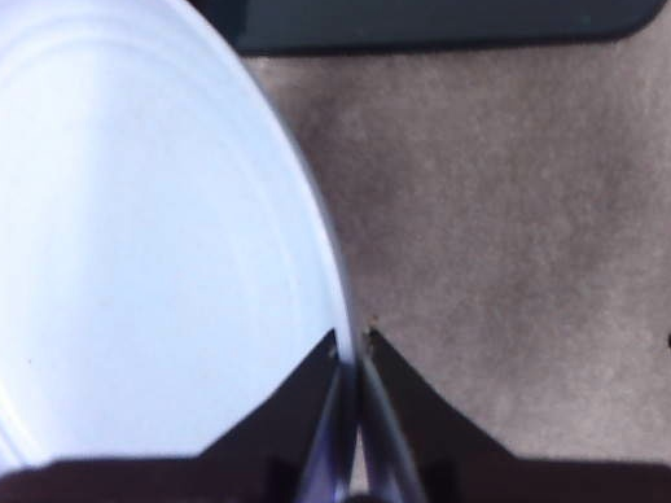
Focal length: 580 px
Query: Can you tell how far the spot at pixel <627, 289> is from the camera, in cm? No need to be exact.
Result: 23 cm
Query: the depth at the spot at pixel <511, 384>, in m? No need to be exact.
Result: 0.24 m
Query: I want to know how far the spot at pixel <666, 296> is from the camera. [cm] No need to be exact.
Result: 22 cm
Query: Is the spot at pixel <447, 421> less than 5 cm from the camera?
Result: no
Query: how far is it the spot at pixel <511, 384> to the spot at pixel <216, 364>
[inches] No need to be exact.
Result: 5 in
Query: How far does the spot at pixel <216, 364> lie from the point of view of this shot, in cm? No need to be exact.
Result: 17 cm
